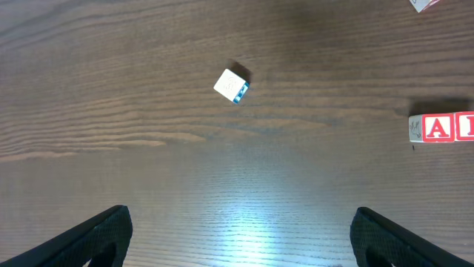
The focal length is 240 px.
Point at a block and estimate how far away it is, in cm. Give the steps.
Location: (231, 86)
Endpoints: (219, 78), (244, 94)
Size in pixels = sqrt((244 - 219)**2 + (94 - 78)**2) = 30 px
Real size ~ 3.7 cm
Distance = focal length * real size / size in pixels = 240 * 3.7 / 30 = 29.6 cm
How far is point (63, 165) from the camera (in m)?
0.387
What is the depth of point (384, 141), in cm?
28.9
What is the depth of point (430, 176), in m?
0.279
